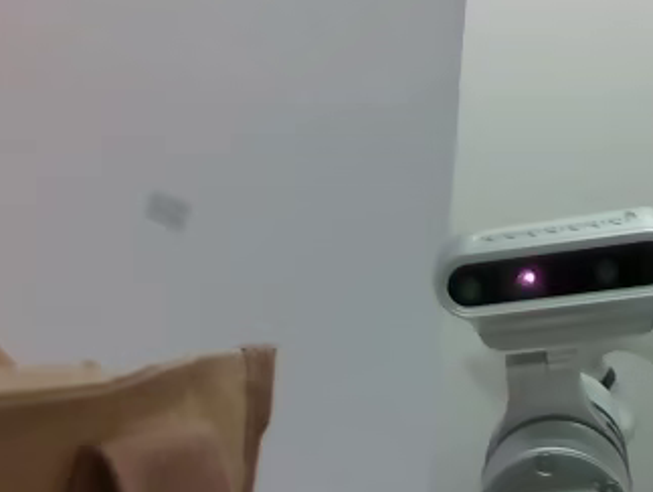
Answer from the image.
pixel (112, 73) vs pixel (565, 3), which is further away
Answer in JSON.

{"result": "pixel (565, 3)"}

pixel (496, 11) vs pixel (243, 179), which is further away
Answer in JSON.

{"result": "pixel (496, 11)"}

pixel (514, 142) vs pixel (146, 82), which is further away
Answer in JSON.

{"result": "pixel (514, 142)"}

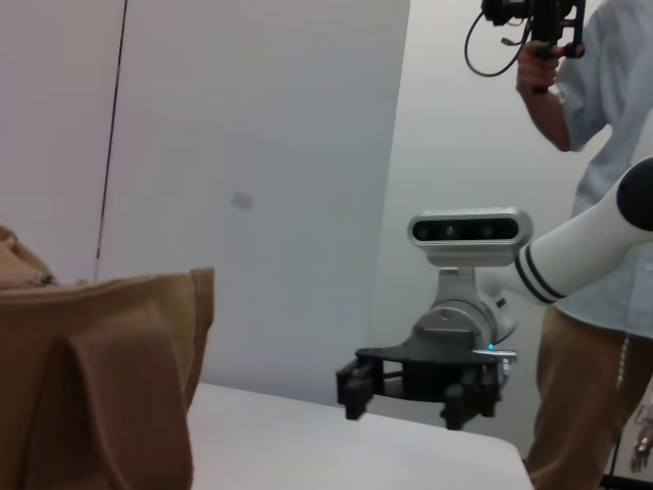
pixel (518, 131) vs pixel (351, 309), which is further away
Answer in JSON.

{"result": "pixel (518, 131)"}

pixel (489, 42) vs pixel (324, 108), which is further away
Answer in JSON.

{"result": "pixel (489, 42)"}

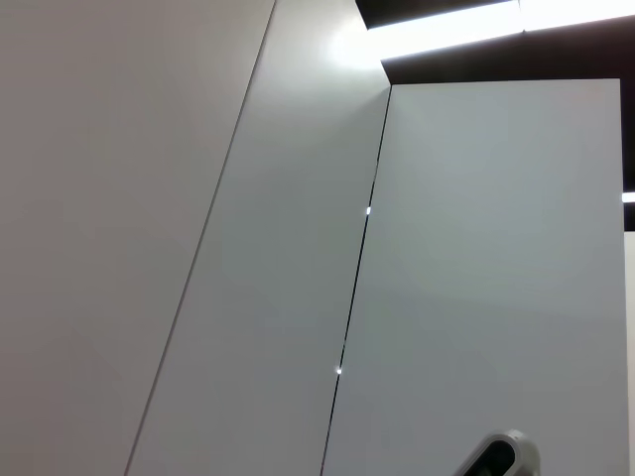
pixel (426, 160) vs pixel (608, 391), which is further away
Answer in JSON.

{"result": "pixel (426, 160)"}

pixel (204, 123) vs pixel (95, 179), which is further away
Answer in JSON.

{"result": "pixel (204, 123)"}

